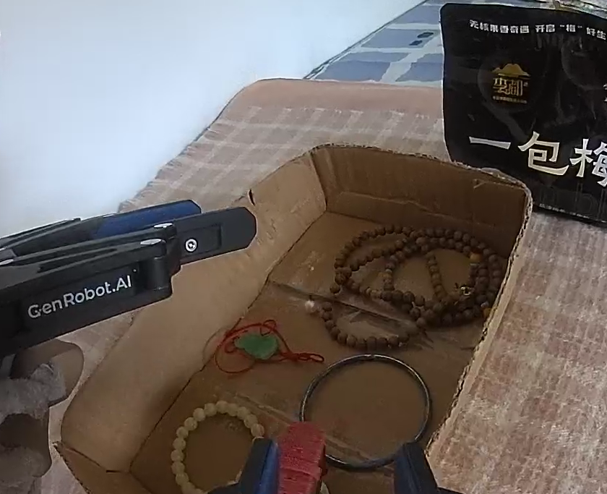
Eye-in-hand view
- the spot at pixel (328, 334) z distance from camera: 27 centimeters
- d(the spot at pixel (600, 69), the spot at pixel (223, 471)): 33 centimeters
- estimated depth of the spot at pixel (600, 69): 22 centimeters
- the spot at pixel (463, 151) or the spot at pixel (223, 471) nearer camera: The spot at pixel (223, 471)
- more distant of the spot at pixel (240, 57) / the spot at pixel (513, 396): The spot at pixel (240, 57)
- the spot at pixel (91, 482) z distance from camera: 18 centimeters
